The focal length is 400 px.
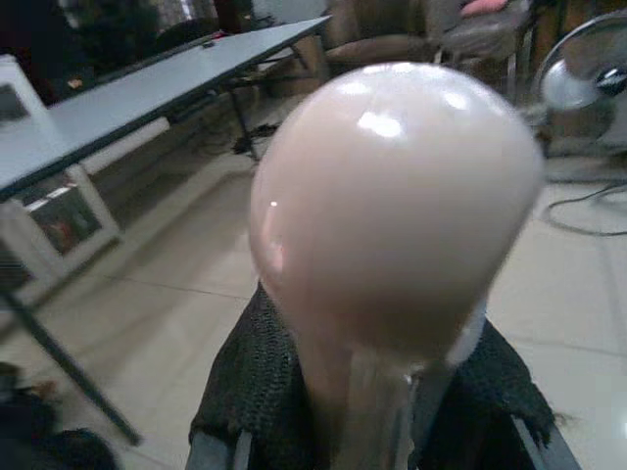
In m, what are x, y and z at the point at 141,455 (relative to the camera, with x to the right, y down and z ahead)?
(-0.405, 0.511, 0.922)

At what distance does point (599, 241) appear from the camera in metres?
1.132

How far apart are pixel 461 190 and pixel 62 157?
857mm

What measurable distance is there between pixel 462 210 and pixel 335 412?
3.5 cm

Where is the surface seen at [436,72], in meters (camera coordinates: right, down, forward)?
(0.020, -0.027, 0.068)

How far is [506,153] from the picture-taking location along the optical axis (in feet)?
0.186

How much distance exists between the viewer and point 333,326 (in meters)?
0.062

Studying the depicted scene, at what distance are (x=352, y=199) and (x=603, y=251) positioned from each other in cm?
130.9

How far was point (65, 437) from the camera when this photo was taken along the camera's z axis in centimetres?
88.2

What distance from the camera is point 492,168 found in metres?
0.055

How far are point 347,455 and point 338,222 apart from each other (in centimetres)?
3.6

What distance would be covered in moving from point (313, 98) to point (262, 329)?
38 millimetres

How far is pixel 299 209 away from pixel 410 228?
16mm

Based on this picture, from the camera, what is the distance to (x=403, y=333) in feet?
0.200

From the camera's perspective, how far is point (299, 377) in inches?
2.37

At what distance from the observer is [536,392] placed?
0.253ft

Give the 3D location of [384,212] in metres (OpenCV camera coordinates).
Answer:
(0.009, -0.003, 0.055)

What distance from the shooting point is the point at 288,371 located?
0.196ft
